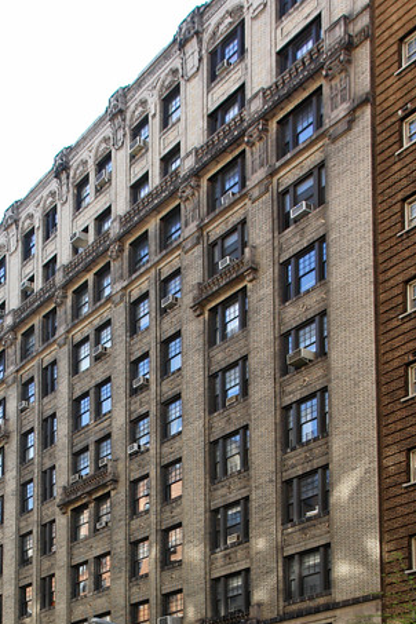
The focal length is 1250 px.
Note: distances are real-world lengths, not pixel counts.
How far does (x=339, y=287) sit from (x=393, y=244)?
2.88m

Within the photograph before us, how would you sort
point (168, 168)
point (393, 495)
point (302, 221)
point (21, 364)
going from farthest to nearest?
point (21, 364) → point (168, 168) → point (302, 221) → point (393, 495)

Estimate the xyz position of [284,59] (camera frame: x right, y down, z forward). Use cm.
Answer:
(291, -967, 4903)

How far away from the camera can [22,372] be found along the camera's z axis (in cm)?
6596

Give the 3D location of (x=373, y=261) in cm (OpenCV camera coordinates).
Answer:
(541, -165, 4149)

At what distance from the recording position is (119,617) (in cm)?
5217

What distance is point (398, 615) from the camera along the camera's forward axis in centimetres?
3634

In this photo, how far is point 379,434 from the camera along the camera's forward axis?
130 ft

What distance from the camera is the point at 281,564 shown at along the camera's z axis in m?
42.9

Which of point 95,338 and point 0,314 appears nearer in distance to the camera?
point 95,338

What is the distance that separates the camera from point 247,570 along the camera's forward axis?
147 feet

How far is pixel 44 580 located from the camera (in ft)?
195

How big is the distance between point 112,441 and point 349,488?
1758cm

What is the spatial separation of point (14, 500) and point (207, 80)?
2428cm

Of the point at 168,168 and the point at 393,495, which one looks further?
the point at 168,168

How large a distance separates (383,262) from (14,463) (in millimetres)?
30076

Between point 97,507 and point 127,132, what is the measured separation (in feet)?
57.5

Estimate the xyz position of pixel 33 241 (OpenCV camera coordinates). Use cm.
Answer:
(-944, -380, 6765)

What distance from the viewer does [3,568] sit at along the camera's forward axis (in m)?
63.9

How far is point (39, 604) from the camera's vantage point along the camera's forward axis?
59344 mm

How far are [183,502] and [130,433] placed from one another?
612cm

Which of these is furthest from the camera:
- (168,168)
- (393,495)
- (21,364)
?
(21,364)

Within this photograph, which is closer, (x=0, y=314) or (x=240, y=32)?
(x=240, y=32)
